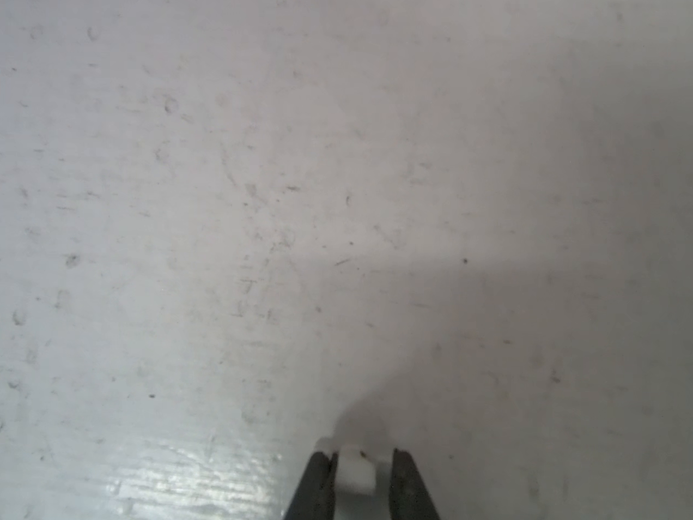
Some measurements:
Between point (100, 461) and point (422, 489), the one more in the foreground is point (422, 489).
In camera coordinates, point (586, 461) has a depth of 3.7 in.
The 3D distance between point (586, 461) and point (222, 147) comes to 5.0 in.
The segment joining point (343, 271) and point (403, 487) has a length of 2.0 in.
